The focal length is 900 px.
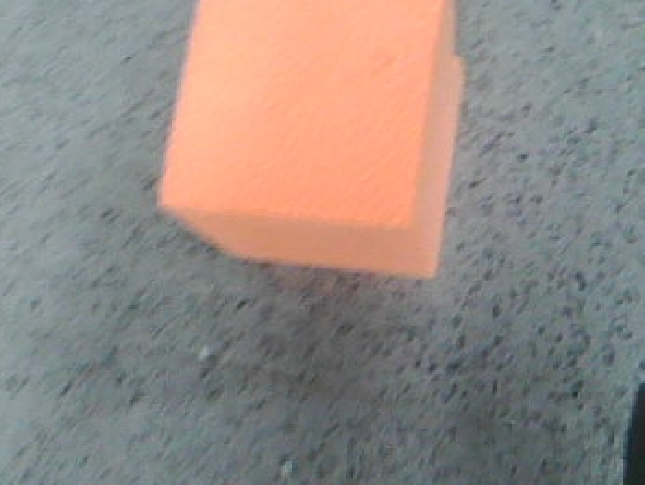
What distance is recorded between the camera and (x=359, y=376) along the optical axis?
0.253 m

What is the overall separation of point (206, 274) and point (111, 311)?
0.103ft

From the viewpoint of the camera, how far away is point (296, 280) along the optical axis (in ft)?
0.861

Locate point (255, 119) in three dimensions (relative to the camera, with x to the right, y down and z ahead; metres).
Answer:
(-0.015, -0.028, 0.207)

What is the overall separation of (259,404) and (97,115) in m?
0.106

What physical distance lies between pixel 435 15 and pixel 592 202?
0.077 m

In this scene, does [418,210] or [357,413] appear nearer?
[418,210]

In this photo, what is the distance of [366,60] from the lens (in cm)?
20.5

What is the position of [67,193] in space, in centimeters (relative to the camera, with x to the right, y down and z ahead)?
(-8.0, -1.5, 28.3)

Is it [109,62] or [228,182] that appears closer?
[228,182]

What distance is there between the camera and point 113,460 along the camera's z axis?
26.2 centimetres

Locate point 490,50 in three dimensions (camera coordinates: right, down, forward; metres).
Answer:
(0.048, -0.055, 0.264)

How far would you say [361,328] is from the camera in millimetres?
255

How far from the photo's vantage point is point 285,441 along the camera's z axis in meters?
0.253

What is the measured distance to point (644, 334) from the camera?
0.240 metres

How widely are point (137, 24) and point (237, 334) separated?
10.6cm

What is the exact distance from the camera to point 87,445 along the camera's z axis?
0.265 meters

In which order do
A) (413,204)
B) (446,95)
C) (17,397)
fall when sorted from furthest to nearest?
(17,397)
(446,95)
(413,204)

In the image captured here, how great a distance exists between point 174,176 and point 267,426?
0.084m

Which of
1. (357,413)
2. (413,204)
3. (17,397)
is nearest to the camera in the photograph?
(413,204)

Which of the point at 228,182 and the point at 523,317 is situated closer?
the point at 228,182

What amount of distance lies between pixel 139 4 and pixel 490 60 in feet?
0.371

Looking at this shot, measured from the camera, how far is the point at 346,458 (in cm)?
24.9
